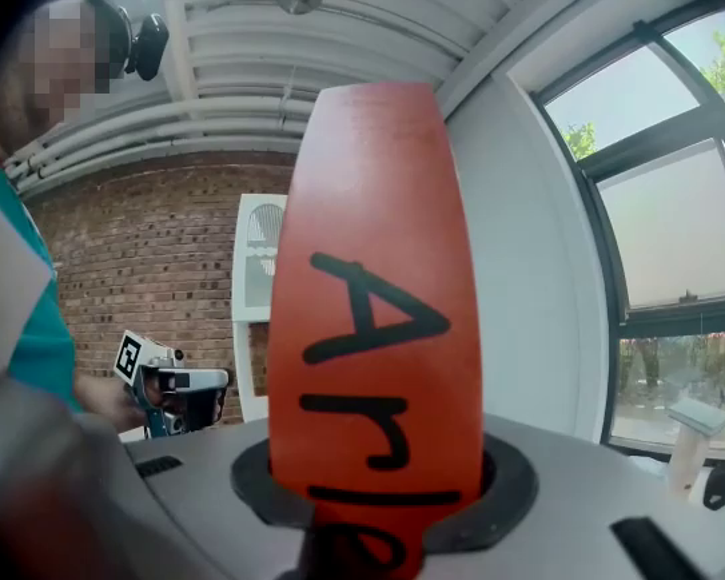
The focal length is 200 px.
Can you tell how far point column 521, row 324 is from the camera?
Answer:
811 mm
Camera distance of point column 223, row 239?
Answer:
1090 mm
Which one is more distant from the lens: point column 223, row 143 or point column 239, row 320?
Answer:
point column 223, row 143
What distance separates point column 505, row 286 from the camera?
Answer:
912 mm
Given 1400 mm, is point column 219, row 361 nearer the camera than that? Answer yes or no.
Answer:
yes
depth from camera for point column 521, row 418
Answer:
729 mm
